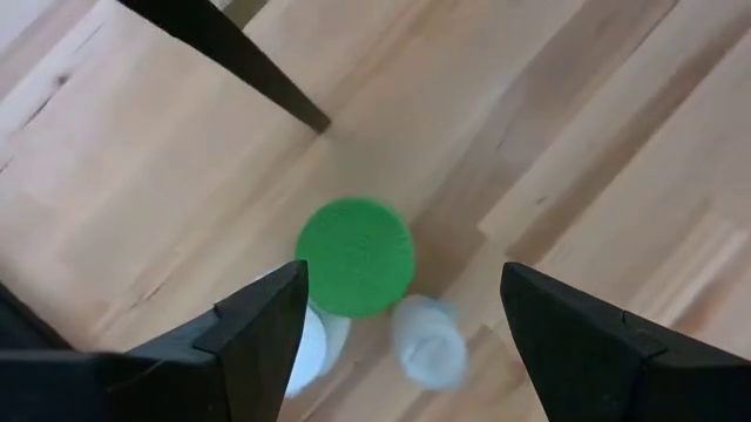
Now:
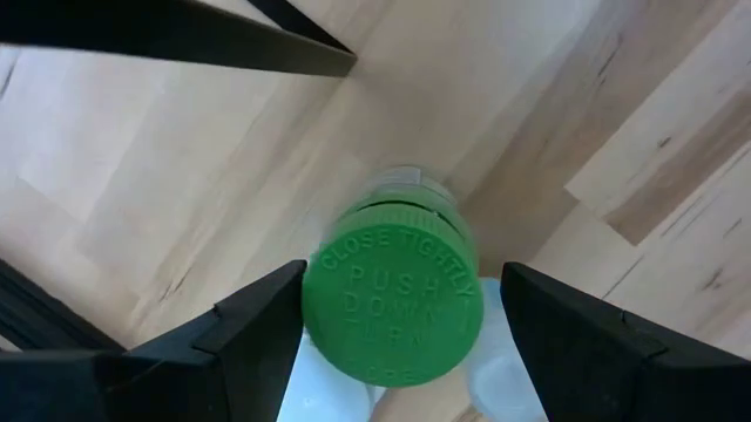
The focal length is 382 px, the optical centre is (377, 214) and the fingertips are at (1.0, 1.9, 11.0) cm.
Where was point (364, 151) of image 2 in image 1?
[328, 189]
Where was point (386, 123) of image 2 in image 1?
[348, 170]
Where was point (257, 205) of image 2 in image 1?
[235, 227]
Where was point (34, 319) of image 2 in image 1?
[12, 321]
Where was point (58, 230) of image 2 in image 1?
[45, 240]
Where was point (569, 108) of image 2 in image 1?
[478, 171]
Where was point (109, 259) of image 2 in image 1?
[87, 270]
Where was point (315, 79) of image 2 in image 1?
[297, 133]
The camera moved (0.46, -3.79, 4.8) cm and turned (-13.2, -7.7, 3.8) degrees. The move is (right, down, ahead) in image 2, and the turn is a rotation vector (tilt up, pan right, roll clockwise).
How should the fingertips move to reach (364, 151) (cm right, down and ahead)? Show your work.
In image 1: (328, 189)
Lens distortion: small
Without the rotation = (328, 189) rotated by (13.2, 7.7, -3.8) degrees = (374, 100)
Disparity in y = 100 - 151 = -51 px
Pixels from centre = 100 - 214 = -114 px
Depth = (focal length × move down - pixels from centre × move ahead) / disparity = (382 × (-3.79) - (-114) × 4.8) / (-51) = (-1447.78 - (-547.2)) / (-51) = -900.58 / (-51) = 17.7 cm
Right of the camera = (x - centre x) × depth / focal length = (364 - 377) × 17.7 / 382 = -0.6 cm
Down from the camera = (y - centre y) × depth / focal length = (151 - 214) × 17.7 / 382 = -2.9 cm
From the fingertips = (right, down, depth) - fingertips = (-0.6, -2.9, 17.7) - (1.0, 1.9, 11.0) = (-1.6, -4.8, 6.7) cm
Between the fingers? no
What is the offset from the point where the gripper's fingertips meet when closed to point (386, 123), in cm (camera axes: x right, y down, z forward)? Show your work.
In image 1: (348, 170)
Lens distortion: small
Without the rotation = (348, 170) rotated by (13.2, 7.7, -3.8) degrees = (393, 77)
Disparity in y = 77 - 123 = -46 px
Pixels from centre = 77 - 214 = -137 px
Depth = (focal length × move down - pixels from centre × move ahead) / disparity = (382 × (-3.79) - (-137) × 4.8) / (-46) = (-1447.78 - (-657.6)) / (-46) = -790.18 / (-46) = 17.2 cm
Right of the camera = (x - centre x) × depth / focal length = (386 - 377) × 17.2 / 382 = 0.4 cm
Down from the camera = (y - centre y) × depth / focal length = (123 - 214) × 17.2 / 382 = -4.1 cm
From the fingertips = (right, down, depth) - fingertips = (0.4, -4.1, 17.2) - (1.0, 1.9, 11.0) = (-0.6, -6.0, 6.2) cm
Between the fingers? no
